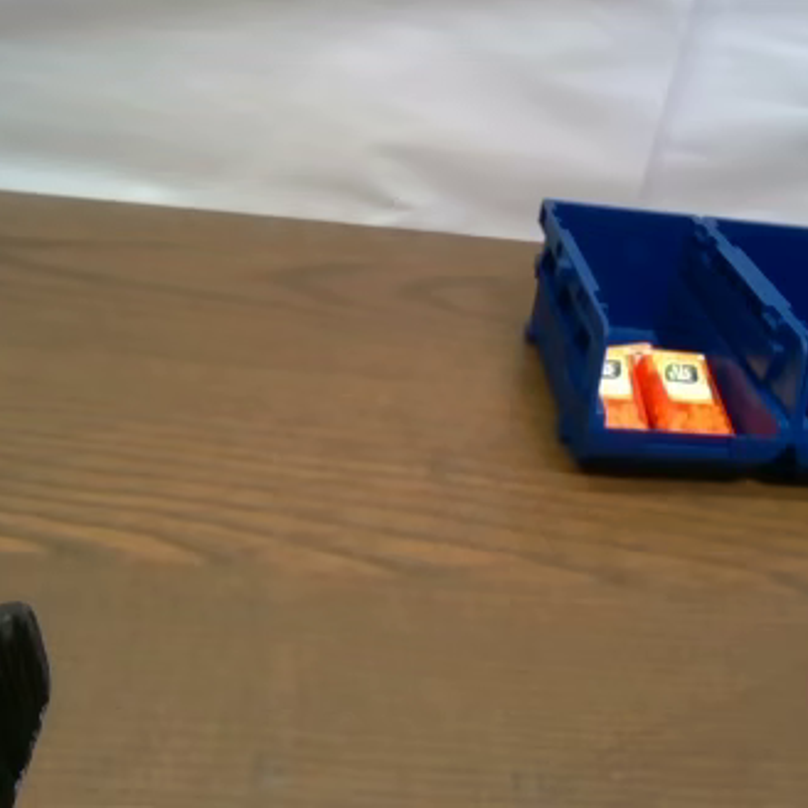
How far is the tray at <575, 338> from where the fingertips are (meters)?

0.321 m

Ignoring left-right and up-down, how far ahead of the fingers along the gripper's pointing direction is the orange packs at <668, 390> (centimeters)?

29.0 cm

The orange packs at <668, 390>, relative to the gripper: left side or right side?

Right

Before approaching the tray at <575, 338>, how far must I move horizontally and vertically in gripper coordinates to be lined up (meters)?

Right by 0.062 m, down by 0.093 m

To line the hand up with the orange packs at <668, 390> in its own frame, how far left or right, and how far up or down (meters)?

Right by 0.109 m, down by 0.116 m

